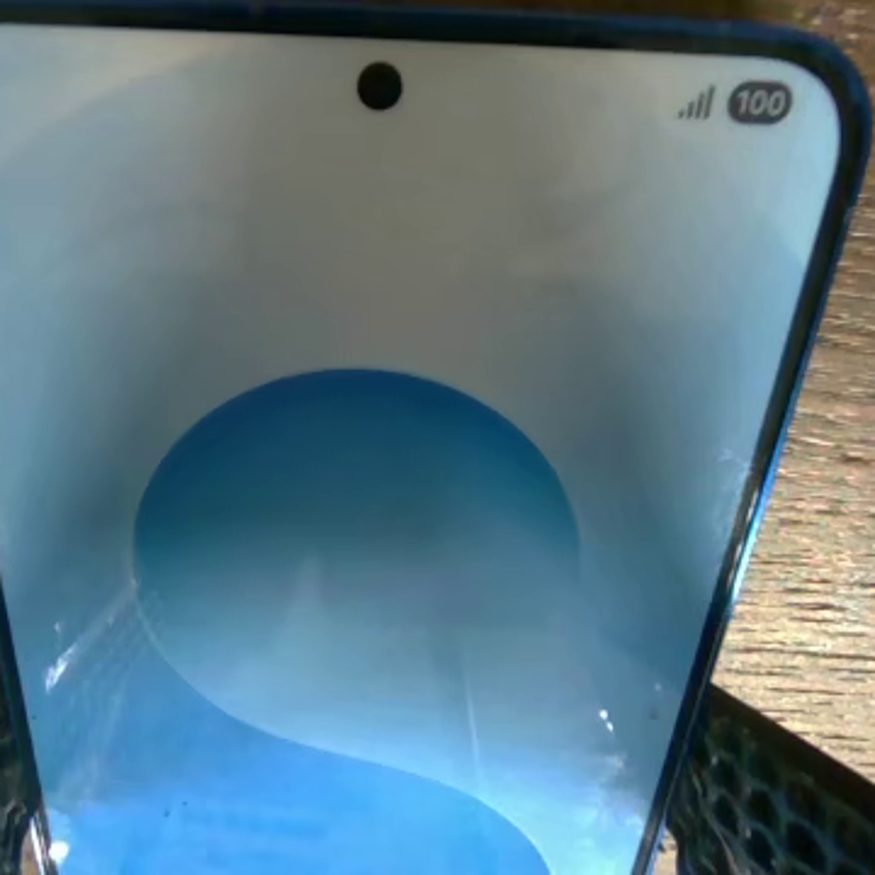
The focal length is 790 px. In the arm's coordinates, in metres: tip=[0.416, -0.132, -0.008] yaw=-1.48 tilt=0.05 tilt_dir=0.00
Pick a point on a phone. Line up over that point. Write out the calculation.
Phone: at (375, 268)
Spot straight below the gripper: (355, 718)
Gap right in the picture ≈ 0.001 m
Gap up in the picture ≈ 0.056 m
Picture right, in the arm's axes = (cos(yaw), sin(yaw)) = (cos(-1.48), sin(-1.48)) = (0.091, -0.996)
Picture up, in the arm's axes = (-sin(yaw), cos(yaw)) = (0.996, 0.091)
Move = gap right × picture right + gap up × picture up = 0.001 × (0.091, -0.996) + 0.056 × (0.996, 0.091) = (0.056, 0.004) m
New position = tip + move = (0.416, -0.132) + (0.056, 0.004) = (0.472, -0.128) m
Distance to move = √(0.056² + 0.004²) = 0.056 m
Lined up already (within 0.02 m)? 0.056 ≥ 0.02, so no
